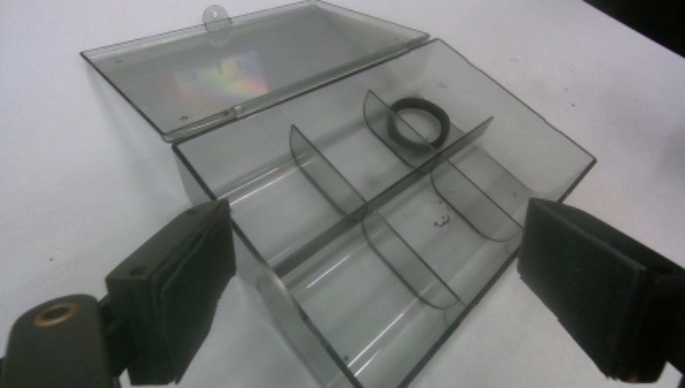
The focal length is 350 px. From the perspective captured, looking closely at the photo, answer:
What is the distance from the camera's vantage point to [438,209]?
8.07 inches

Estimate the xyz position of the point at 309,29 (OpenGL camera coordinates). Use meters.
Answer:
(-0.026, 0.130, -0.277)

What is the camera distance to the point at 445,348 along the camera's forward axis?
0.536ft

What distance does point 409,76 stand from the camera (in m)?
0.245

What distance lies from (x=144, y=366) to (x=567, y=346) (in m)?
0.195

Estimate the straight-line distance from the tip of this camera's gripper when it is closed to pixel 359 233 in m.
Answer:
0.072

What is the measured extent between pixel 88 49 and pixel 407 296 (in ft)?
0.784

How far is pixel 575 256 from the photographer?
0.076 m

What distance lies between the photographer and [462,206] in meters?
0.206

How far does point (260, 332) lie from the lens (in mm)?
149

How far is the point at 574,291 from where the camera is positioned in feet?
0.250

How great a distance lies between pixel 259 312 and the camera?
0.153 m

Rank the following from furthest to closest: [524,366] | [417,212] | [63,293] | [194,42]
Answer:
1. [194,42]
2. [417,212]
3. [524,366]
4. [63,293]

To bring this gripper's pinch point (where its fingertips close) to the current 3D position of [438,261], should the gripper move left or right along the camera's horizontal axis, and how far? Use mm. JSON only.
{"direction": "right", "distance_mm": 42}

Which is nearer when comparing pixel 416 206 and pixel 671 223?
pixel 416 206

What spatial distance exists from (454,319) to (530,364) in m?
0.075

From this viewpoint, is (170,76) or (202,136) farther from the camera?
(170,76)

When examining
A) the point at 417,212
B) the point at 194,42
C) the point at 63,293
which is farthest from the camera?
the point at 194,42

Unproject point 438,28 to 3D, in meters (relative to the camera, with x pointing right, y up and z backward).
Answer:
(0.089, 0.155, -0.325)

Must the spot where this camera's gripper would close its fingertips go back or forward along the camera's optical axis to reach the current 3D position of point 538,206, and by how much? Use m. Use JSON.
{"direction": "back", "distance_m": 0.025}

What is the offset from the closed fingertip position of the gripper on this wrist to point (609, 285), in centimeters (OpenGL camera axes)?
(4.2, -1.0, 4.7)

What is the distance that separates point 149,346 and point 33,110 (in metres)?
0.193

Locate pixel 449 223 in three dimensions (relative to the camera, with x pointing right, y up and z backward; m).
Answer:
(0.062, -0.017, -0.201)

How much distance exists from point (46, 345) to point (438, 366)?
15.0cm

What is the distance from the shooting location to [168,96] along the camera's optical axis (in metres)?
0.208

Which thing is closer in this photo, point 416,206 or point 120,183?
point 120,183

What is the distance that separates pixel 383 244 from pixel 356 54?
168 mm
